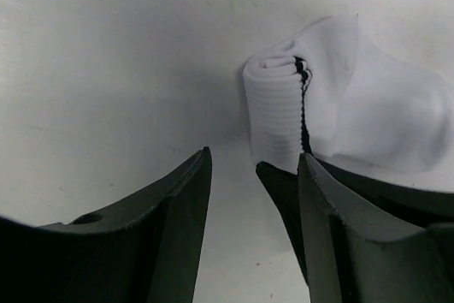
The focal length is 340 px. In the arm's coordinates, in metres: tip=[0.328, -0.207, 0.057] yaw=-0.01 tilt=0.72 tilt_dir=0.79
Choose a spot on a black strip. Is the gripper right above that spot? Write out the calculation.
Black strip: at (304, 72)
Going straight down, the gripper lands at: (213, 123)
Offset right in the picture ≈ 0.054 m
Offset up in the picture ≈ 0.025 m
Picture right, in the arm's axes = (cos(yaw), sin(yaw)) = (cos(-0.01), sin(-0.01)) = (1.000, -0.010)
Picture up, in the arm's axes = (-sin(yaw), cos(yaw)) = (0.010, 1.000)
Move = offset right × picture right + offset up × picture up = 0.054 × (1.000, -0.010) + 0.025 × (0.010, 1.000) = (0.054, 0.024) m
New position = tip + move = (0.328, -0.207) + (0.054, 0.024) = (0.382, -0.183) m
Distance to move = √(0.054² + 0.024²) = 0.059 m
Lined up (within 0.02 m)? 0.059 ≥ 0.02, so no
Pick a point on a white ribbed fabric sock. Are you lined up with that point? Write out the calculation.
White ribbed fabric sock: at (384, 112)
Going straight down, the gripper lands at: (213, 123)
Offset right in the picture ≈ 0.138 m
Offset up in the picture ≈ -0.019 m (measured in the arm's xy plane; from this camera angle, the point appears above the landing spot)
Picture right, in the arm's axes = (cos(yaw), sin(yaw)) = (cos(-0.01), sin(-0.01)) = (1.000, -0.010)
Picture up, in the arm's axes = (-sin(yaw), cos(yaw)) = (0.010, 1.000)
Move = offset right × picture right + offset up × picture up = 0.138 × (1.000, -0.010) + (-0.019) × (0.010, 1.000) = (0.138, -0.020) m
New position = tip + move = (0.328, -0.207) + (0.138, -0.020) = (0.466, -0.227) m
Distance to move = √(0.138² + (-0.020)²) = 0.139 m
Lined up (within 0.02 m)? 0.139 ≥ 0.02, so no
